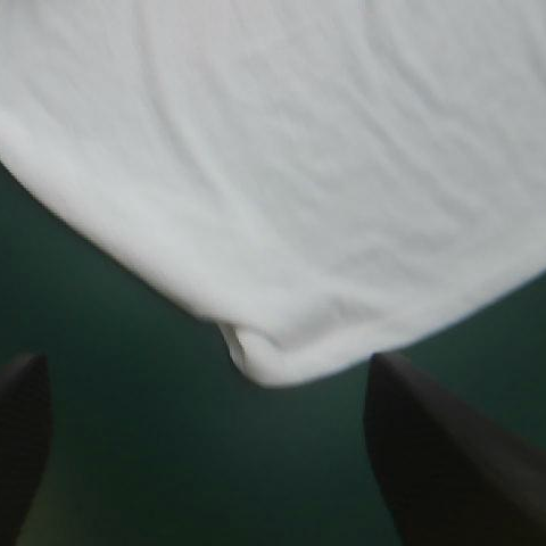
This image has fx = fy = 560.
the white T-shirt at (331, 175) horizontal side vs hand: right
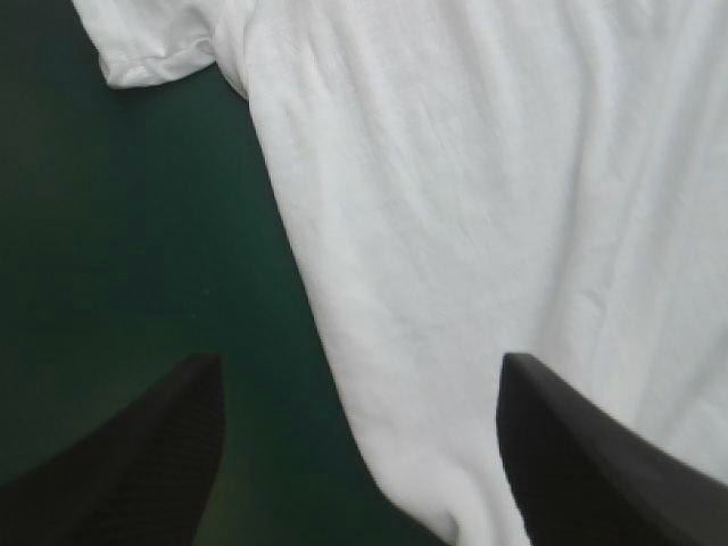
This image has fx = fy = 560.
the T-shirt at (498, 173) horizontal side vs hand: right
